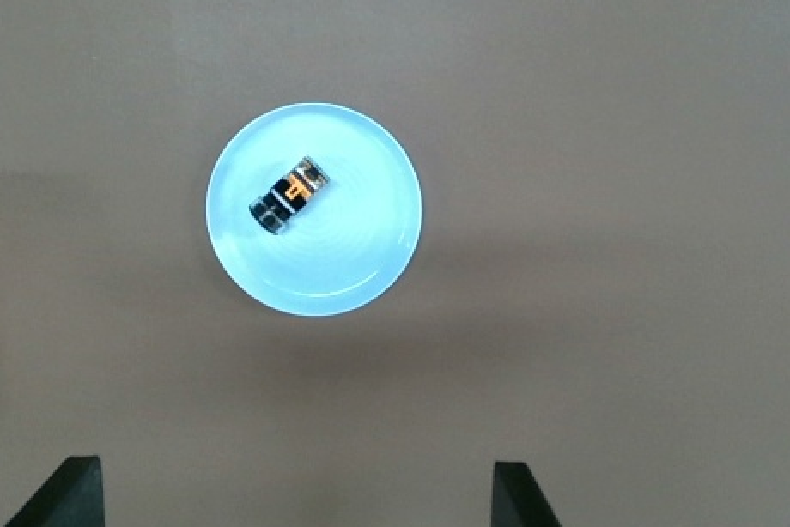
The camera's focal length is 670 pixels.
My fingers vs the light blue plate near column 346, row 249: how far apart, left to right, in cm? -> Lining my fingers up with the light blue plate near column 346, row 249 takes a sideways move of 1.3 centimetres right.
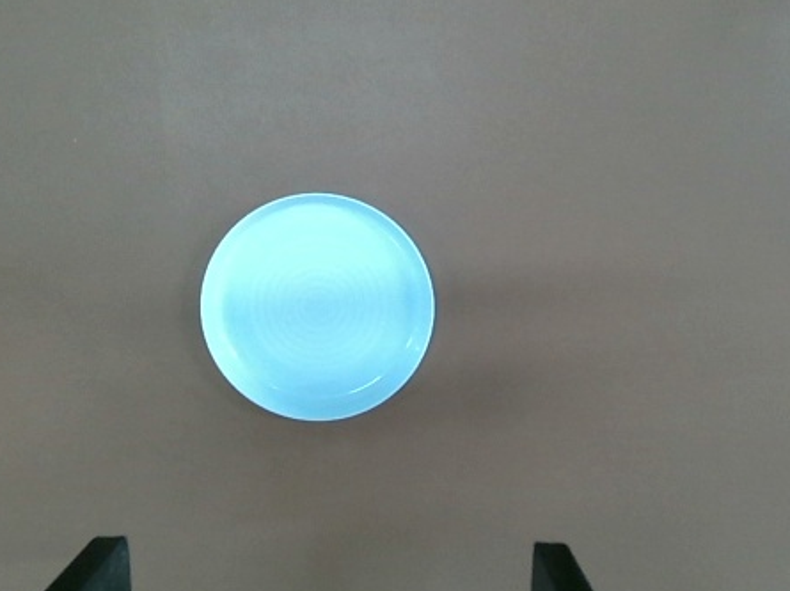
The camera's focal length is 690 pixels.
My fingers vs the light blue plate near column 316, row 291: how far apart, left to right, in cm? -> Lining my fingers up with the light blue plate near column 316, row 291 takes a sideways move of 3.8 centimetres left.
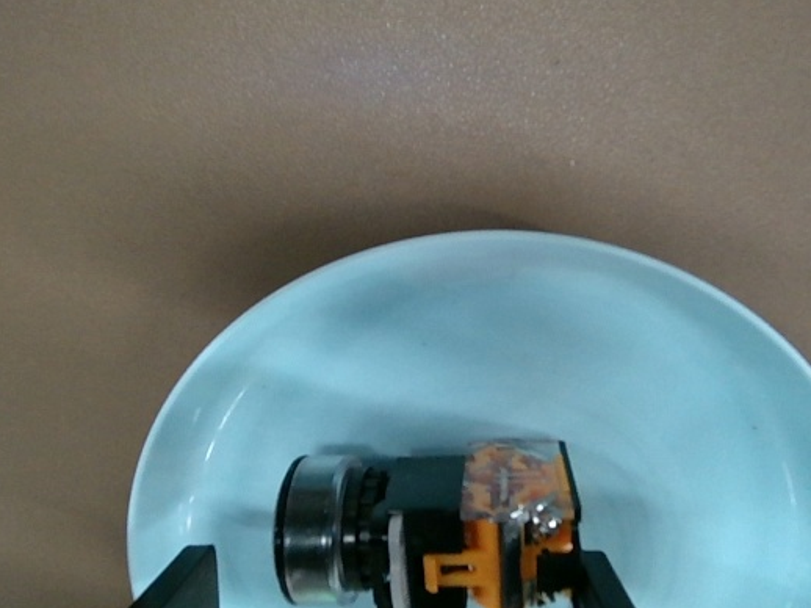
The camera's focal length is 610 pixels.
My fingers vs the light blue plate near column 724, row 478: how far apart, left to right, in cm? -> Lining my fingers up with the light blue plate near column 724, row 478 takes a sideways move of 8.2 centimetres right.
